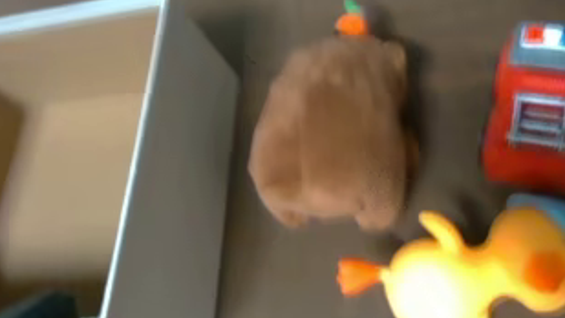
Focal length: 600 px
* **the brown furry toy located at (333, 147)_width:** 7 cm
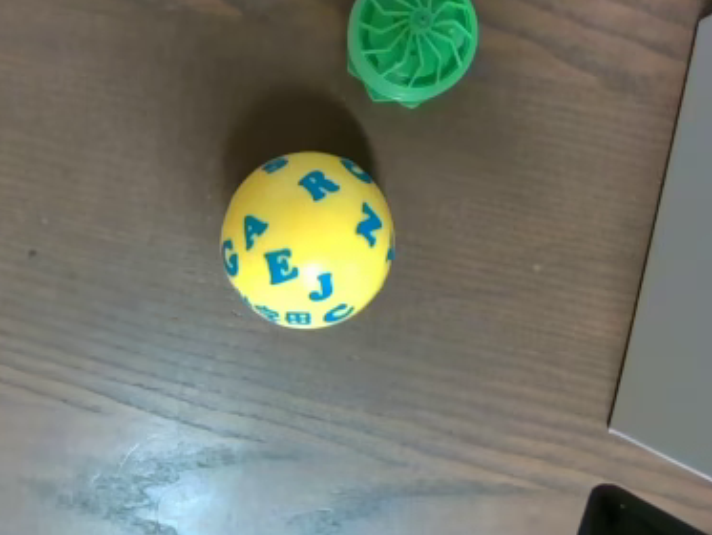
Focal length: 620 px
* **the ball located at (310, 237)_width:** 6 cm
